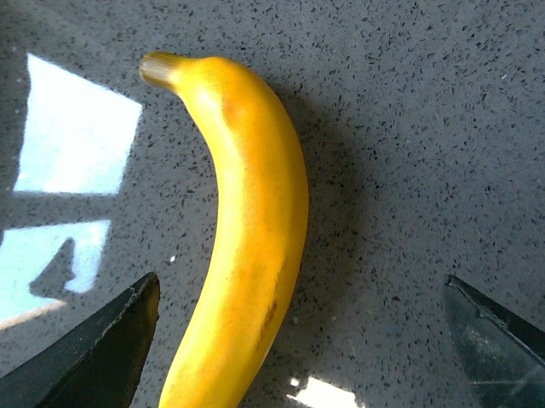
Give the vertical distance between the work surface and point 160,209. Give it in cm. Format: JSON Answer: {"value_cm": 0.0}
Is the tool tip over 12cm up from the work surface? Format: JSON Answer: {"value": false}
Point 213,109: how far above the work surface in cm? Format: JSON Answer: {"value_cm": 3.6}
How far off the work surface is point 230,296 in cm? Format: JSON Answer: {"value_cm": 3.8}
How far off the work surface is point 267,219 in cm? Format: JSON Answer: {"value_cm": 3.8}
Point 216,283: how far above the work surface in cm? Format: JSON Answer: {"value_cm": 3.6}
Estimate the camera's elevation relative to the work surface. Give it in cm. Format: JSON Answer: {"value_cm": 16.1}
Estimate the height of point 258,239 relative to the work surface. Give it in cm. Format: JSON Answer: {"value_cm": 3.8}
